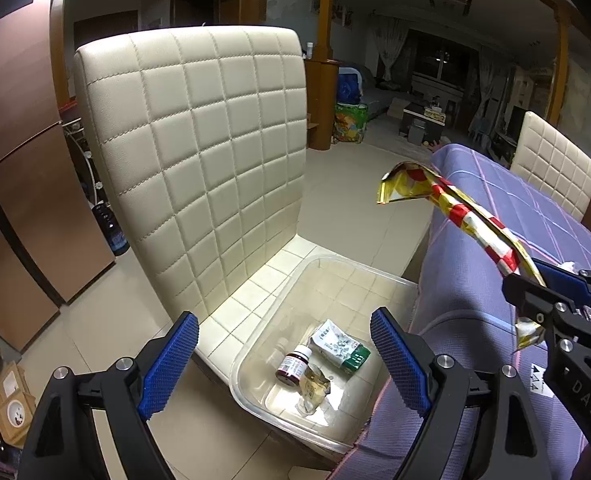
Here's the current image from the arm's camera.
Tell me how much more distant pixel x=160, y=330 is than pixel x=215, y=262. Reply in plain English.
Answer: Estimated 44.7 centimeters.
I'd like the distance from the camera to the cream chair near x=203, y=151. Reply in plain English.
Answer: It's 30.7 centimeters away.
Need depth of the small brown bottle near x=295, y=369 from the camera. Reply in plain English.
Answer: Approximately 36.1 centimeters.
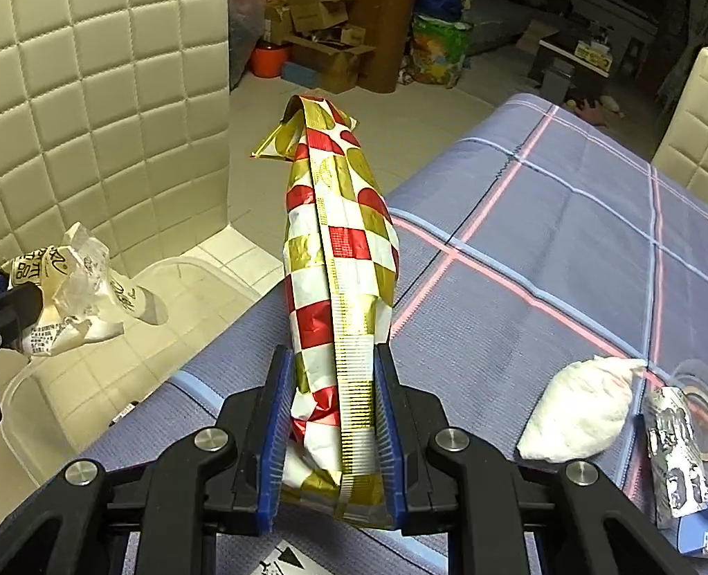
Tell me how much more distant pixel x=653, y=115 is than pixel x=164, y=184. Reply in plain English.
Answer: Estimated 287.8 centimeters.
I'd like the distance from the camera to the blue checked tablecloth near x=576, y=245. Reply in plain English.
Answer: It's 29.4 centimeters away.
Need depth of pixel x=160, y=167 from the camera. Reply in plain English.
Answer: Approximately 49.0 centimeters.
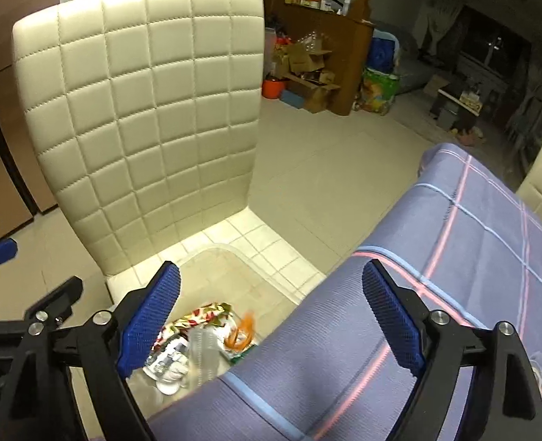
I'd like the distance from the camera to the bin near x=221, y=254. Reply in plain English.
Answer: It's 38.3 centimeters away.
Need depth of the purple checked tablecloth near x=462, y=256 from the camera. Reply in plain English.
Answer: Approximately 23.5 centimeters.
